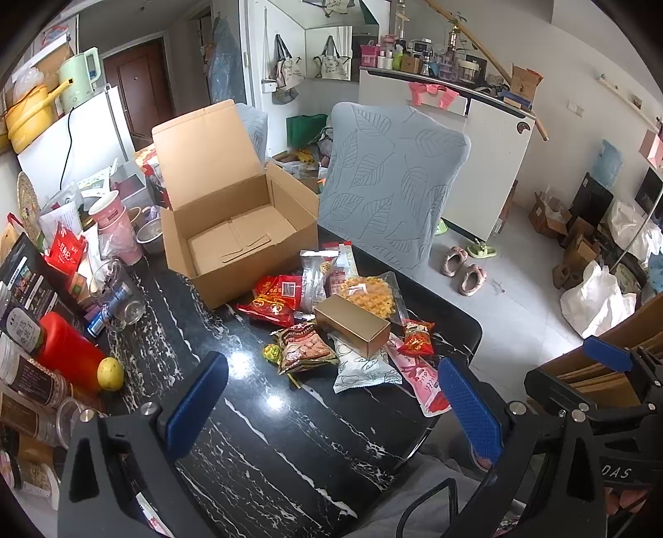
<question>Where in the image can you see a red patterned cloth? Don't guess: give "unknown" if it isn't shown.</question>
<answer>unknown</answer>
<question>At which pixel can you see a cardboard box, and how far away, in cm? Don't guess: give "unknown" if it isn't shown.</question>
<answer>(240, 231), 53.6cm</answer>
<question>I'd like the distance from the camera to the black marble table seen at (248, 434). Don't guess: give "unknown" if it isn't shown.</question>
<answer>28.4cm</answer>
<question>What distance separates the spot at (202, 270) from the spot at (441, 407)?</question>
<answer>48.6cm</answer>
